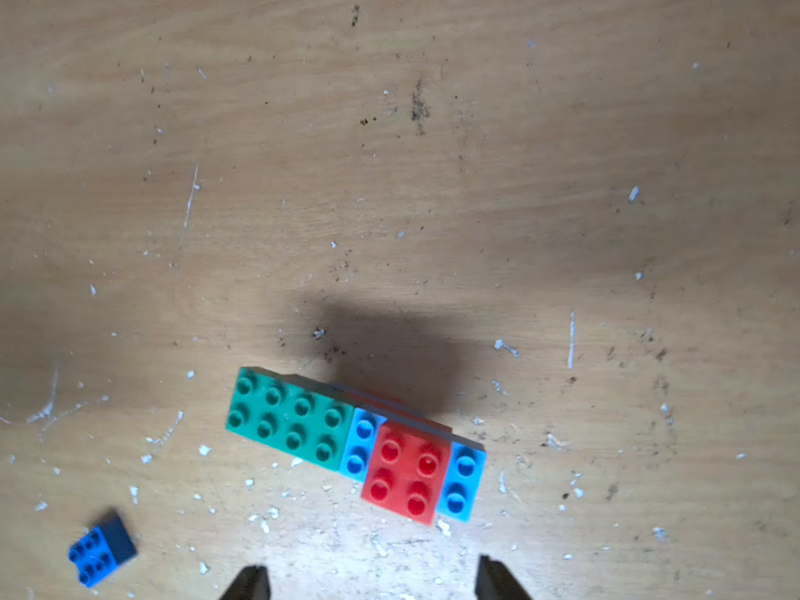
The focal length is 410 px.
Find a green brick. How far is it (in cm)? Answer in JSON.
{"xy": [287, 416], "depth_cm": 20.0}
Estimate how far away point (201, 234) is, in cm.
29.9
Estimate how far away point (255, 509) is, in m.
0.285
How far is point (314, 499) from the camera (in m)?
0.276
